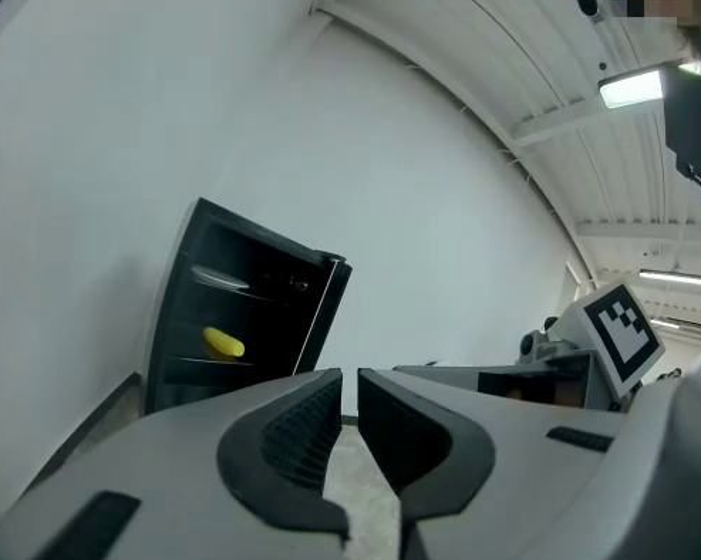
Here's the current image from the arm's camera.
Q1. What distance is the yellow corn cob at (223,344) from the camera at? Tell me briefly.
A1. Roughly 56.4 centimetres from the viewpoint.

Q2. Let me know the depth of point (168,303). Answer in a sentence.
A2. The depth is 34.1 centimetres.

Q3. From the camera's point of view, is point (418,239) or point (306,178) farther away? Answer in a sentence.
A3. Point (418,239) lies farther out.

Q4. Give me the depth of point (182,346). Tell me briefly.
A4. Depth: 61.5 centimetres.

